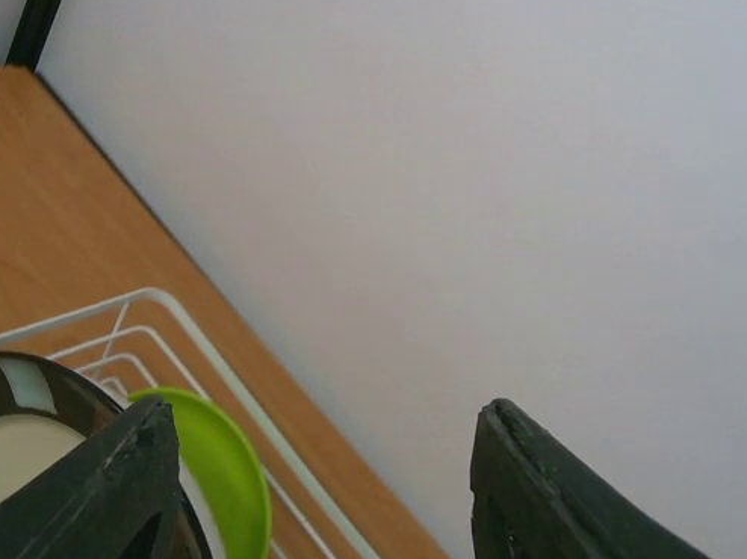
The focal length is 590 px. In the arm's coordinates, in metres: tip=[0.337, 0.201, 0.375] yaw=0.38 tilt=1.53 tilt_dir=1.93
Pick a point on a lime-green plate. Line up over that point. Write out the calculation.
Lime-green plate: at (218, 453)
Spot straight below the gripper: below the picture
Gap right in the picture ≈ 0.080 m
Gap up in the picture ≈ 0.184 m
Picture right, in the arm's axes = (cos(yaw), sin(yaw)) = (cos(0.38), sin(0.38)) = (0.929, 0.371)
Picture up, in the arm's axes = (-sin(yaw), cos(yaw)) = (-0.371, 0.929)
Move = gap right × picture right + gap up × picture up = 0.080 × (0.929, 0.371) + 0.184 × (-0.371, 0.929) = (0.006, 0.201) m
Target = tip + move = (0.337, 0.201) + (0.006, 0.201) = (0.343, 0.402) m
Distance to move = √(0.006² + 0.201²) = 0.201 m
Lined up to begin with (within 0.02 m)? 0.201 ≥ 0.02, so no
